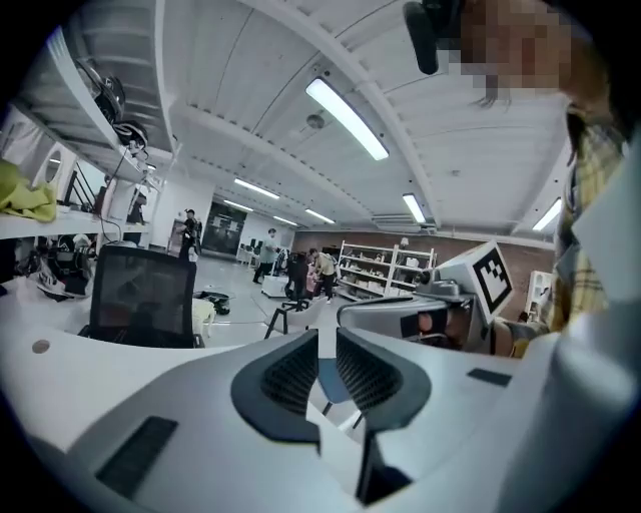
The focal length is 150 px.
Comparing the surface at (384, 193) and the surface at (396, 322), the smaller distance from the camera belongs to the surface at (396, 322).
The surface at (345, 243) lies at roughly 17ft from the camera.
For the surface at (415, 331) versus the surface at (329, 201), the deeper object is the surface at (329, 201).
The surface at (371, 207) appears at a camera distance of 13ft.
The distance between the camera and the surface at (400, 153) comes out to 6ft.
